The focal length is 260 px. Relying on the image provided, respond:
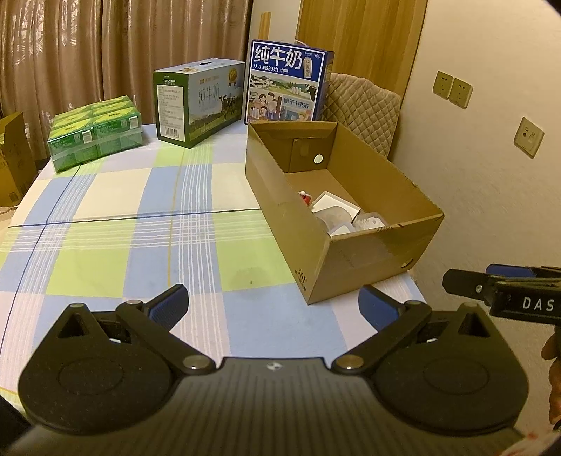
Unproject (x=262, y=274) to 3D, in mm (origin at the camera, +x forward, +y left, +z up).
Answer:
(387, 18, -75)

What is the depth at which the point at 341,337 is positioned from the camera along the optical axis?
0.317 m

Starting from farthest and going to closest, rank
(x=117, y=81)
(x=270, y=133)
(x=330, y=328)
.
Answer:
(x=117, y=81) → (x=270, y=133) → (x=330, y=328)

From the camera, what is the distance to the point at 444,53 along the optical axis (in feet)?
2.098

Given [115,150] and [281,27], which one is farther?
[281,27]

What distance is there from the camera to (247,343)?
30.0 cm

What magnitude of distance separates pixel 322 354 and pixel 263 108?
0.685 metres

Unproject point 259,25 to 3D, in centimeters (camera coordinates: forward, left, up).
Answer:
(97.6, 6.9, 93.0)

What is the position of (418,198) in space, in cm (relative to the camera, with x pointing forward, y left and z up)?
(37.9, -23.4, 4.0)

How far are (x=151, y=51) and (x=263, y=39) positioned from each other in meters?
0.762

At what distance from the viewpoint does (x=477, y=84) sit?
1.835ft

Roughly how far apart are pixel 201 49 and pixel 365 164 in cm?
127.9

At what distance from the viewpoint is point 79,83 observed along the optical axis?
3.615ft

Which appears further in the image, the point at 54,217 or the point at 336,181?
the point at 336,181

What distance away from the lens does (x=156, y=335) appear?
6.9 cm

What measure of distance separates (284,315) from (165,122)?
0.572 metres

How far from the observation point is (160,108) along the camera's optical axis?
0.597 m

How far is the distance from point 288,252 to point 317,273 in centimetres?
9.3

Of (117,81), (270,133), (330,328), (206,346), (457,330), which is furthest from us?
(117,81)

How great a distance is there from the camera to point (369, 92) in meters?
0.799

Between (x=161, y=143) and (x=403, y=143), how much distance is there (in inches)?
35.95

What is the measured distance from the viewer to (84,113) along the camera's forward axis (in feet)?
1.849
